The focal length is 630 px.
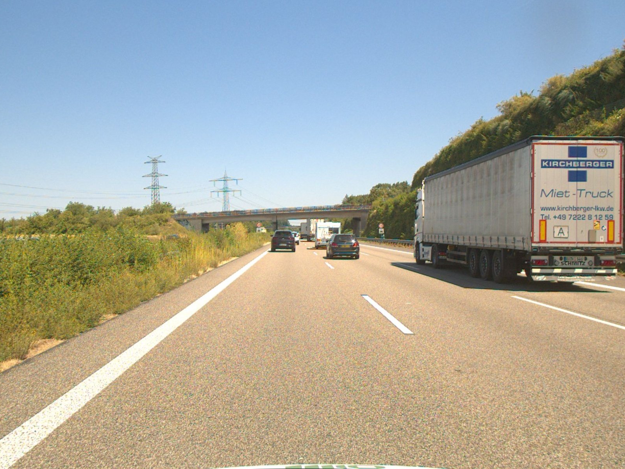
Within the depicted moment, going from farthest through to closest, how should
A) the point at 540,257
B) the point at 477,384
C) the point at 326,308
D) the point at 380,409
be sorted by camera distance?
the point at 540,257, the point at 326,308, the point at 477,384, the point at 380,409

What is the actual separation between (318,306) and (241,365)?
587 centimetres

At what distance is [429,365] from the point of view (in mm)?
7333

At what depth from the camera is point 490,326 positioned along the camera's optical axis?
10.5 metres

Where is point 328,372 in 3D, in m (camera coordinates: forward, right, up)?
(6.92, 0.18, -1.44)

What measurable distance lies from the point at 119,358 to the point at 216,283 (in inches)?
435

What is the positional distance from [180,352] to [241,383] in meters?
1.78

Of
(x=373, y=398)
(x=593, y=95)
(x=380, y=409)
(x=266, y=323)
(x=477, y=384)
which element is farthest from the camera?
(x=593, y=95)

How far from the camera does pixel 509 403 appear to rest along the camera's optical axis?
5.77 m

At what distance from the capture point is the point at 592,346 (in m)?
8.71

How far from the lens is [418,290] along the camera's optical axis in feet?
55.6

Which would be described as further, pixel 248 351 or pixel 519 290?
pixel 519 290

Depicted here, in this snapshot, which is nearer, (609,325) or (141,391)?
(141,391)

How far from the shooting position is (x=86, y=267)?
13139 millimetres

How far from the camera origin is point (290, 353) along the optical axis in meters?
8.00

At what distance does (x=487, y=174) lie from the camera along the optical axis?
21.1 meters

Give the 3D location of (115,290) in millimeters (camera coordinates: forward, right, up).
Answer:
(12071, -3781, -1038)

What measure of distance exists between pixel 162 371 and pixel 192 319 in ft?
13.5

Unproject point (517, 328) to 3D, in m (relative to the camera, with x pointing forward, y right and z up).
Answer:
(10.28, 3.33, -1.45)

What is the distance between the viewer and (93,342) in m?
8.64

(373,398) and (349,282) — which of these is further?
(349,282)

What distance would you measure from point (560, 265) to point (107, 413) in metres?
14.4

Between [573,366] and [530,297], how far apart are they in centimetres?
812
